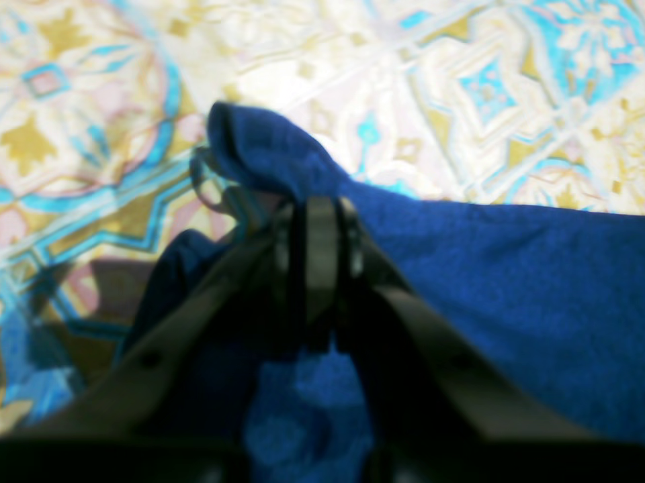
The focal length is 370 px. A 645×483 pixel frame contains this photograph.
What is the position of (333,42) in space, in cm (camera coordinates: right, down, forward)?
(0.5, -9.0, 16.6)

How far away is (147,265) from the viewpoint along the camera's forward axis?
13.4 cm

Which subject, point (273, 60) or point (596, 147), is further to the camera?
point (596, 147)

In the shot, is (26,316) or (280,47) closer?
(26,316)

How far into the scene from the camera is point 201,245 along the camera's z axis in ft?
0.457

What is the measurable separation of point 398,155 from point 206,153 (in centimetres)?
8.6

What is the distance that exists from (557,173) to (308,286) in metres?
0.178

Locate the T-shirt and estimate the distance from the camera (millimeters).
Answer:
[549, 281], 179 millimeters

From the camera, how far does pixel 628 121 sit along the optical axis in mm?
226

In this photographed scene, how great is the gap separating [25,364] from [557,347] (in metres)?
0.224

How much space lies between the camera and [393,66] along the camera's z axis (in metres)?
0.175

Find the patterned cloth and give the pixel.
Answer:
(44,115)

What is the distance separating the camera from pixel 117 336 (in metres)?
0.129

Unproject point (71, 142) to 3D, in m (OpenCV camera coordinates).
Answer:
(-0.091, -0.036, 0.130)

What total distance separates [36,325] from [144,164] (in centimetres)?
6.7

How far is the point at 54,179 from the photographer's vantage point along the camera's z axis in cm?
12.8

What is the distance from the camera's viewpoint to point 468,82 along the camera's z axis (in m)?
0.188

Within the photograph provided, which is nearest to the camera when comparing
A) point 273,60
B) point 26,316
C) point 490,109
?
point 26,316

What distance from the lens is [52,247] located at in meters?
0.126
